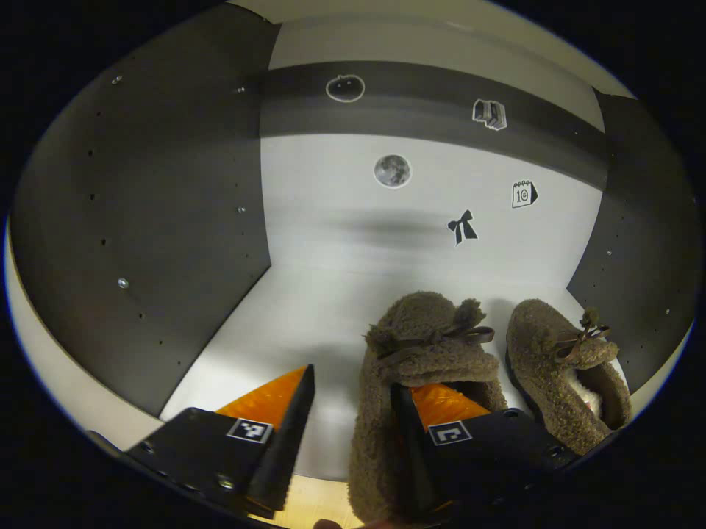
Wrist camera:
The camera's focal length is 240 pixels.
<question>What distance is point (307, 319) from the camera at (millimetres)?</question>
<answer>238 mm.</answer>
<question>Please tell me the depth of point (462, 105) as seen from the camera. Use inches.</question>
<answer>6.8 in.</answer>
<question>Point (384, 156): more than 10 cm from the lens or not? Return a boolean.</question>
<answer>True</answer>
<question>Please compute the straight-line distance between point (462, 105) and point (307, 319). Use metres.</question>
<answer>0.309 m.</answer>
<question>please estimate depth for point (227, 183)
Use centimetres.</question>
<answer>19.4 cm.</answer>
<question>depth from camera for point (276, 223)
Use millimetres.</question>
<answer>294 mm.</answer>
